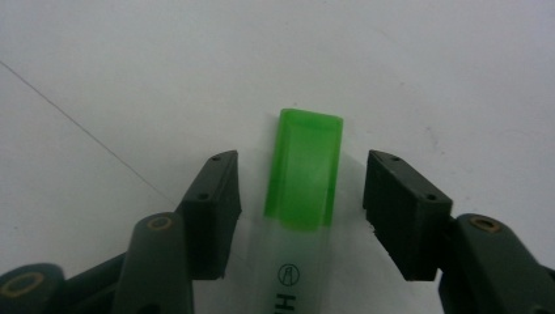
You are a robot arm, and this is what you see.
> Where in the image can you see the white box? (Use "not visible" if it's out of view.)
not visible
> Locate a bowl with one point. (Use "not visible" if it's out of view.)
not visible
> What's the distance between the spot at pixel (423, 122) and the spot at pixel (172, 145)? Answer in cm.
approximately 10.3 cm
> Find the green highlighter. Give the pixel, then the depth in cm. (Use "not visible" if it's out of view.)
(301, 177), 9.7 cm
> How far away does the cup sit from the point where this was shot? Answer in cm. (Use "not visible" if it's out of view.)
not visible
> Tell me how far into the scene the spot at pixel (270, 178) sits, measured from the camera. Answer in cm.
approximately 10.0 cm
